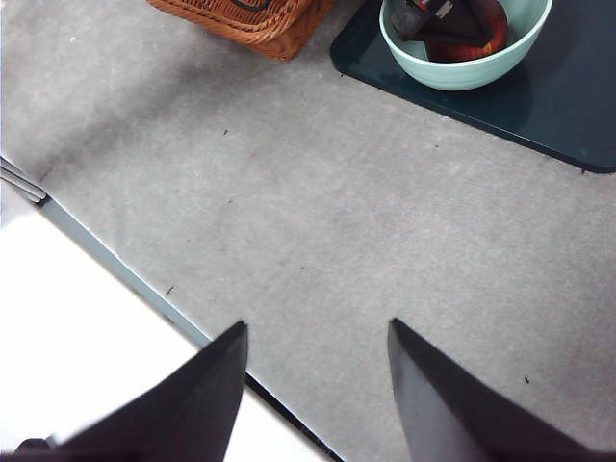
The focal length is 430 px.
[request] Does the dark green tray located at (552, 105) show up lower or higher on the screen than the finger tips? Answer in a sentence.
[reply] In the photo, the dark green tray located at (552, 105) appears higher than the finger tips.
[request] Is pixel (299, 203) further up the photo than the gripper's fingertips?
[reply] Yes.
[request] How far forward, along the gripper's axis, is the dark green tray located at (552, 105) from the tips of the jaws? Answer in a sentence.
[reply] The fingertips would draw level with the dark green tray located at (552, 105) after a forward move of 23.4 centimeters.
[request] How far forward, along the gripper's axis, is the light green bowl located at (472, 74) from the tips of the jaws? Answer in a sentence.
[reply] The fingertips would draw level with the light green bowl located at (472, 74) after a forward move of 22.0 centimeters.
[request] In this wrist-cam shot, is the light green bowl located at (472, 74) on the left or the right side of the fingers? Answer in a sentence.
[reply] To bring the tool in line with the light green bowl located at (472, 74), nudge it right.
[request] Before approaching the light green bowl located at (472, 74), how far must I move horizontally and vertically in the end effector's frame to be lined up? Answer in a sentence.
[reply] The sideways and vertical offset from the gripper's axis to the light green bowl located at (472, 74) is 10.9 centimeters right and 6.3 centimeters up.
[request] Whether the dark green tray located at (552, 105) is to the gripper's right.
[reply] yes
